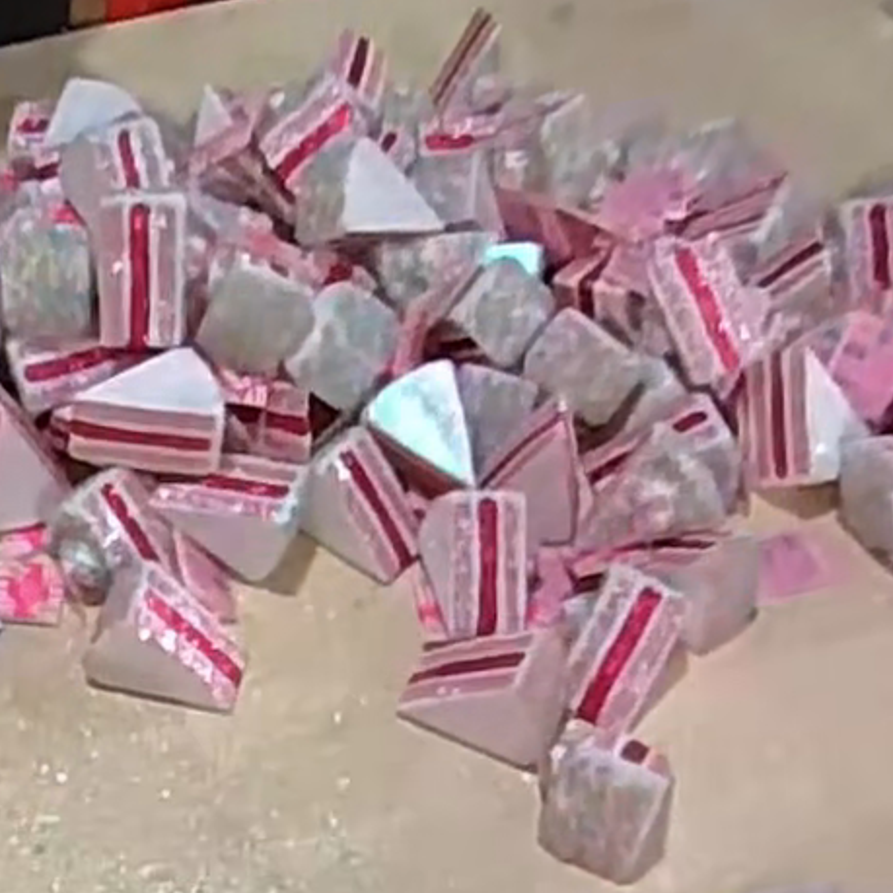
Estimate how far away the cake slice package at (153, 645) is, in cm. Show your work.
Edges: (89, 638), (243, 674)
Actual size ~ 9.2 cm
Apparent size = sqrt((243 - 89)**2 + (674 - 638)**2) = 158 px
Focal length ~ 1360 px
Depth = focal length * actual size / apparent size = 1360 * 9.2 / 158 = 79.2 cm
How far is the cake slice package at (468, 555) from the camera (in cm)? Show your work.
Edges: (474, 489), (474, 638)
Actual size ~ 8.8 cm
Apparent size = 638 - 489 = 149 px
Depth = focal length * actual size / apparent size = 1360 * 8.8 / 149 = 80.3 cm
